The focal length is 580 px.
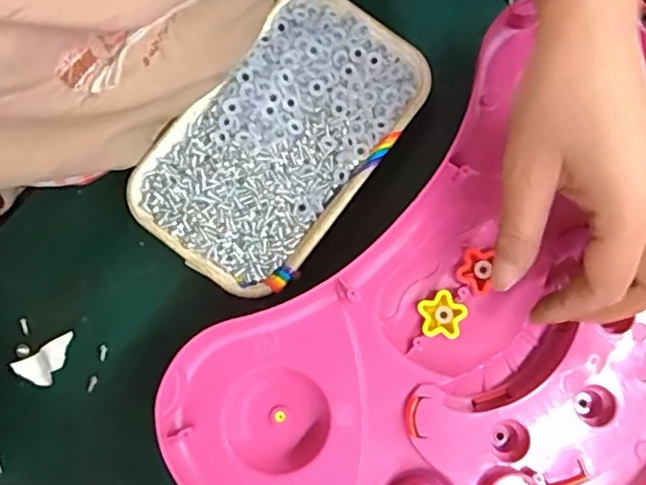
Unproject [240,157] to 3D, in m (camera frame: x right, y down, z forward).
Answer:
(-0.046, -0.048, 0.339)

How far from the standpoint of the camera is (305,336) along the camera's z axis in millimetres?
308

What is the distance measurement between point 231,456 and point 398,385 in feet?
0.308

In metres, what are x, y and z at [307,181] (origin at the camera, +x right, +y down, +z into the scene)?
(-0.008, -0.035, 0.341)

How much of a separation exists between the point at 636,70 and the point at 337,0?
18.0 cm

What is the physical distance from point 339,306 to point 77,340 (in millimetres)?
155

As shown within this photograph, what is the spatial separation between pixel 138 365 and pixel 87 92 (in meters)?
0.166

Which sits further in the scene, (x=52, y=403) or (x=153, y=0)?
(x=52, y=403)

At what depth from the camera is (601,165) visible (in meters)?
0.235

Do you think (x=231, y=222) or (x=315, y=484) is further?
(x=231, y=222)

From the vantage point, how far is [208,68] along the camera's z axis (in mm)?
301

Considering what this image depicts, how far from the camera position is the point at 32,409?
1.098 feet

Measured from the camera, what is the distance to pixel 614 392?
0.994 ft

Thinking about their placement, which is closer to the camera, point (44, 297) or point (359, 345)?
point (359, 345)

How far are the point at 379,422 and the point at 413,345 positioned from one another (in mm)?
46

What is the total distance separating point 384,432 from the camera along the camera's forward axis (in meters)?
0.297

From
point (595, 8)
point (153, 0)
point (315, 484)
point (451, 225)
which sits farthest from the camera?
point (451, 225)

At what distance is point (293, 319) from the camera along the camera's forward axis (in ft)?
1.013

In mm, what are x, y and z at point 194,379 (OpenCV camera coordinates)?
(-66, 72, 302)

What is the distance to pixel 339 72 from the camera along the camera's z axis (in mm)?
348

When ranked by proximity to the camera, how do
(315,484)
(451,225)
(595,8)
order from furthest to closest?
(451,225), (315,484), (595,8)

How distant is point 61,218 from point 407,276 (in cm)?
20.9

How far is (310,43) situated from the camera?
0.346 meters
